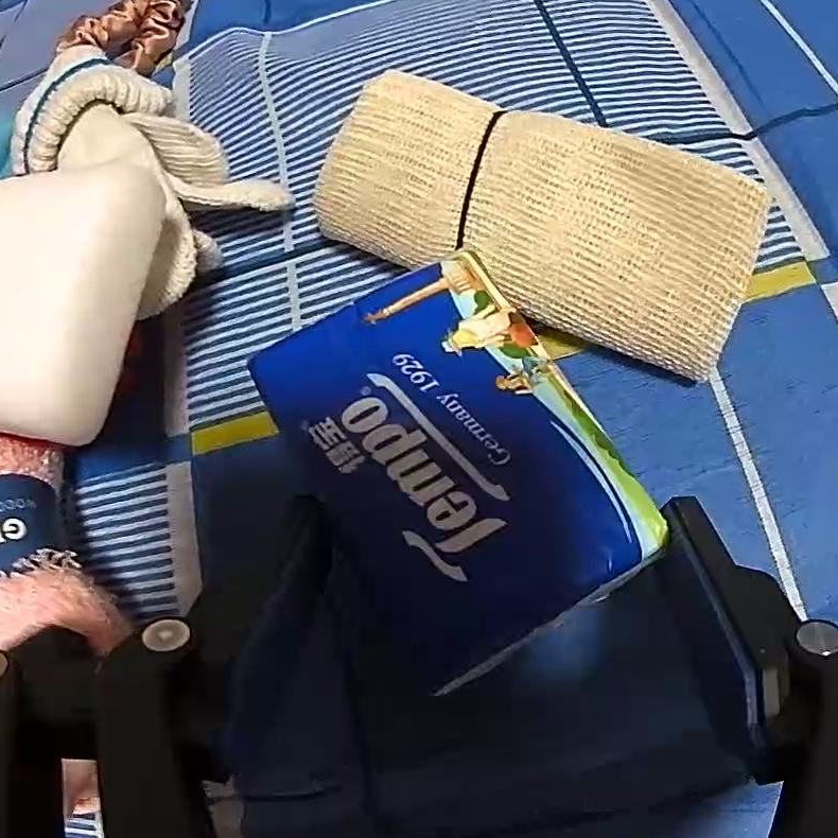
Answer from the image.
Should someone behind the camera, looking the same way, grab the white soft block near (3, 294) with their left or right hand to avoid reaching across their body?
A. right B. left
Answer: B
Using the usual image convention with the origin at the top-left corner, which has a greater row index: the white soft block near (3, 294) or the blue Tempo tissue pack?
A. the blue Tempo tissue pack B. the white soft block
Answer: A
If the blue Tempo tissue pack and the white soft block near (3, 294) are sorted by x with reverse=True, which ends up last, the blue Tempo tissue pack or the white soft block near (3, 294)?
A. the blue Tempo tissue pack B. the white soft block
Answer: B
